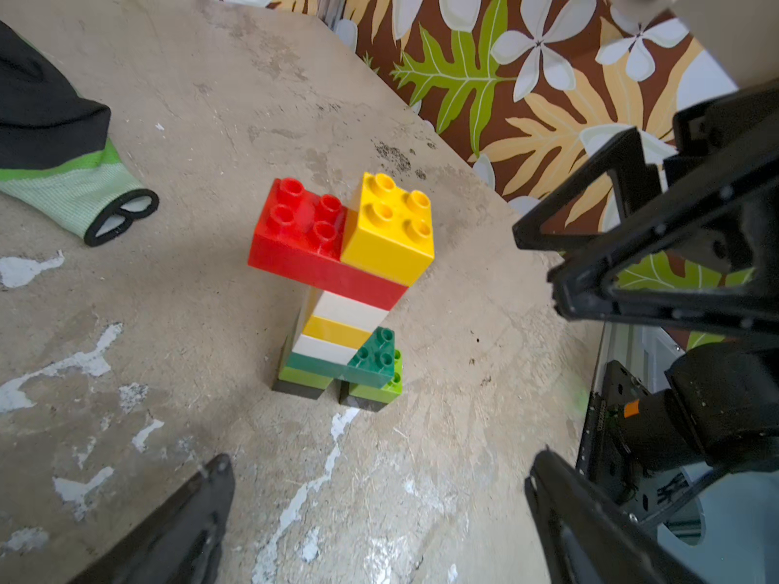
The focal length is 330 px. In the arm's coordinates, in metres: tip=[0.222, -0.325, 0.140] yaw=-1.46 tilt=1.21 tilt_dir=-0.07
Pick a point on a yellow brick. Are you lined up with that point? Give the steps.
Yellow brick: pixel (388, 246)
Where the gripper would land if it went straight down: (288, 523)
Gap right in the image ≈ -0.010 m (measured parallel to the ground, though from here the point appears right of the landing spot)
Gap up in the image ≈ 0.063 m
Image right, in the arm's axes = (cos(yaw), sin(yaw)) = (cos(-1.46), sin(-1.46)) = (0.111, -0.994)
Image up, in the arm's axes = (-sin(yaw), cos(yaw)) = (0.994, 0.111)
Move = gap right * image right + gap up * image up = -0.010 * (0.111, -0.994) + 0.063 * (0.994, 0.111) = (0.062, 0.017) m
Goal = tip + move = (0.222, -0.325) + (0.062, 0.017) = (0.284, -0.308) m
Distance to move = sqrt(0.062^2 + 0.017^2) = 0.064 m
Lined up (within 0.02 m)? 0.064 >= 0.02, so no
